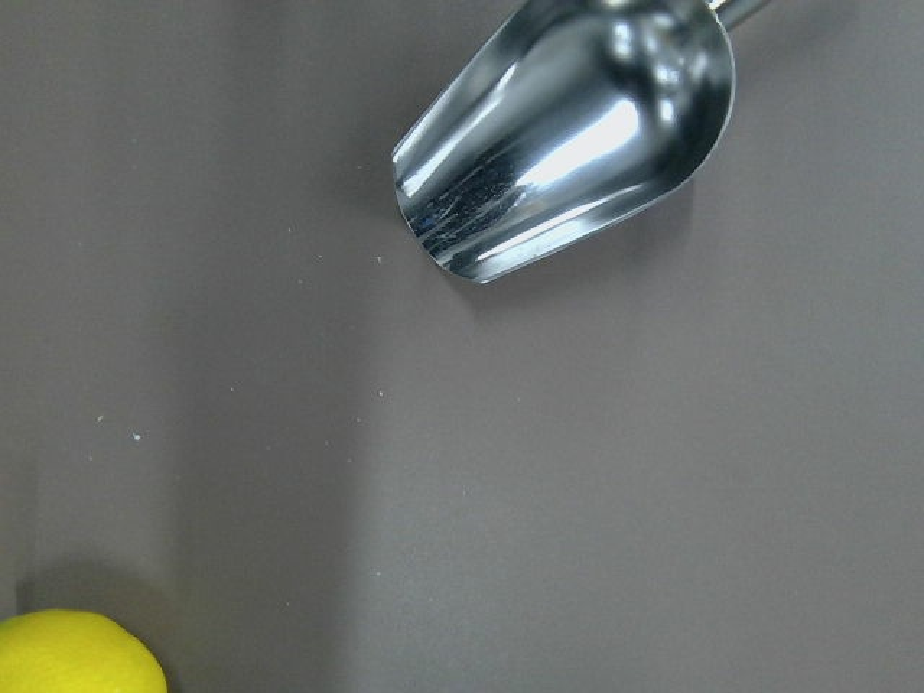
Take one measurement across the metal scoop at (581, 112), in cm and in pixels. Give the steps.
Real size ≈ 9.7 cm
Edges: (495, 33), (667, 191)
Apparent size = √((667 - 495)² + (191 - 33)²) = 234 px
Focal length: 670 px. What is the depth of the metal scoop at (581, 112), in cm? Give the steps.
Distance = focal length · real size / apparent size = 670 · 9.7 / 234 = 27.8 cm
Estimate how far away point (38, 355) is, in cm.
31.8
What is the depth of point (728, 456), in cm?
31.4
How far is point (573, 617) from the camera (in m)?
0.321
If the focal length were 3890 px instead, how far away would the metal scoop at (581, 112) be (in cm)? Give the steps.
Distance = focal length · real size / apparent size = 3890 · 9.7 / 234 = 161.3 cm
